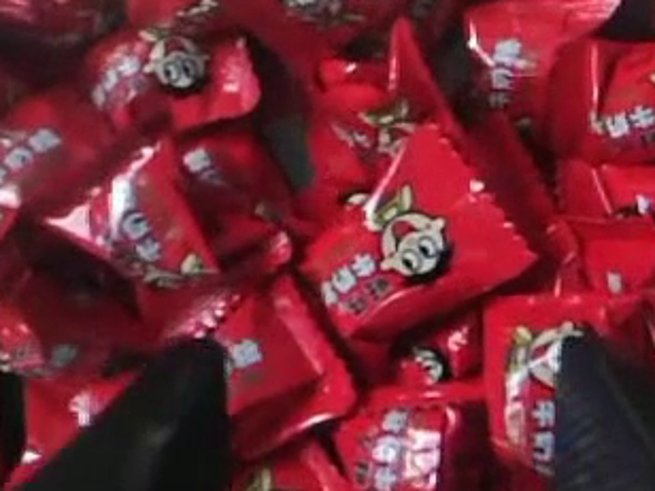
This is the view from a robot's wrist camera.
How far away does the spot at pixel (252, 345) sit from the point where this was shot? 18.5cm.
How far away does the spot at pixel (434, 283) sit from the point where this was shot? 18.0cm.
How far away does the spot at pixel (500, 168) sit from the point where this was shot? 18.6cm.
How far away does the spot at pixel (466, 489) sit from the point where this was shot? 18.0cm.
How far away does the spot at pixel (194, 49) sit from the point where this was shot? 19.8cm.
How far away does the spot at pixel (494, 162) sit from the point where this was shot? 18.6cm.
